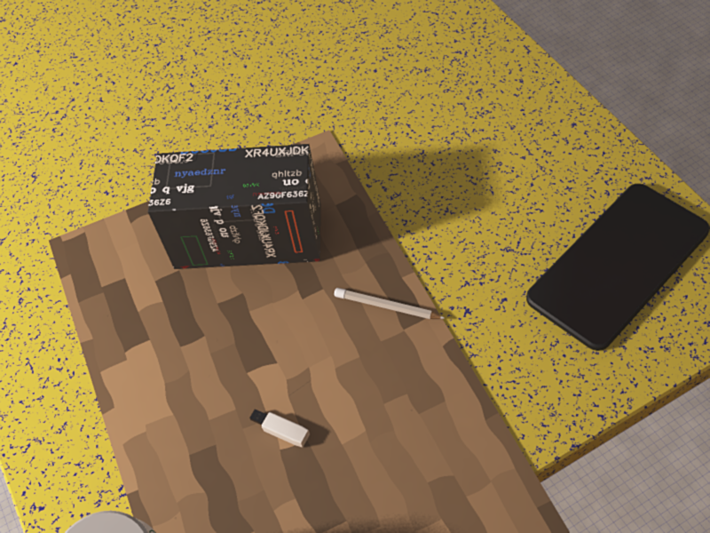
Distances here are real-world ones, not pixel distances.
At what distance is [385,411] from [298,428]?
67 millimetres

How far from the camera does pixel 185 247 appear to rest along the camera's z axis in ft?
2.389

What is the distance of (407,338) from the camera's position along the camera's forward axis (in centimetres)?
69.9

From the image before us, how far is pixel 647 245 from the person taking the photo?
72.1 centimetres

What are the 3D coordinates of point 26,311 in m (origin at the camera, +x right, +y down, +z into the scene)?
(-0.278, 0.038, 0.748)

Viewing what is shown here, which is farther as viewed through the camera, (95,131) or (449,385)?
(95,131)

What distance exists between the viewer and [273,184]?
69.2 cm

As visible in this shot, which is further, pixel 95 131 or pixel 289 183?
pixel 95 131

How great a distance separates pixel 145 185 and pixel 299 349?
9.18 inches

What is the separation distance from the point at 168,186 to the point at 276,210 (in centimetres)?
9.0

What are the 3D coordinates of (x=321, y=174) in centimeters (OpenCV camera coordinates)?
(-3.0, -8.3, 80.0)

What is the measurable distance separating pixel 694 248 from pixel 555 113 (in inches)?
7.34

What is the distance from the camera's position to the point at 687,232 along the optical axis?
724 mm

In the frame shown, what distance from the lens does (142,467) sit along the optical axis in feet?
2.158

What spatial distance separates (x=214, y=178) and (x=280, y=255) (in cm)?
8.7

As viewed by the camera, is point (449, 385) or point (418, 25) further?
point (418, 25)

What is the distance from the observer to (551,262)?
0.729 m

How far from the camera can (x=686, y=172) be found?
1.864m

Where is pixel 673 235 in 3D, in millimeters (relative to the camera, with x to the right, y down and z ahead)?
(260, -25, 724)

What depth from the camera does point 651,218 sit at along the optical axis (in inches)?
28.93

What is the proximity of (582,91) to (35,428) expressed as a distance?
1.853 ft
